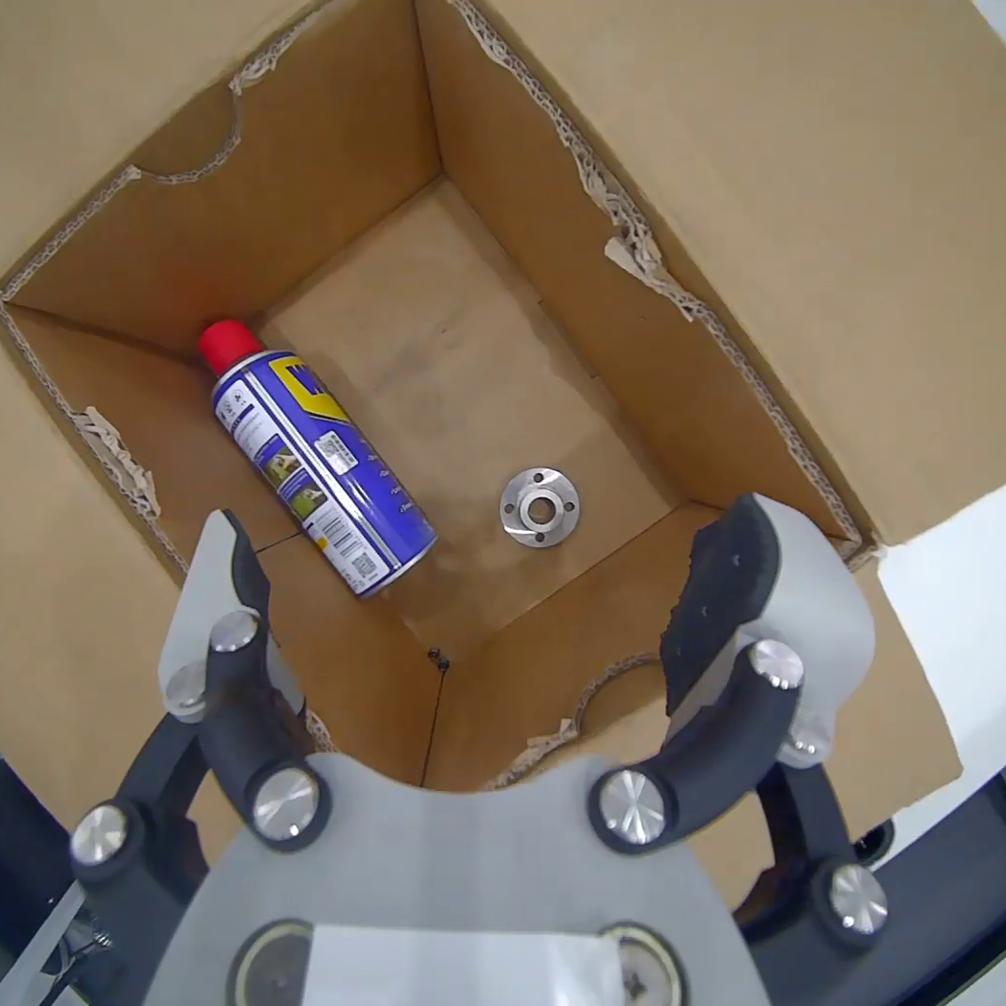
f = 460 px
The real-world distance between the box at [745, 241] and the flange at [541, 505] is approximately 20.5 cm.
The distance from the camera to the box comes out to 15.7 cm.
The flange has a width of 5.8 cm.
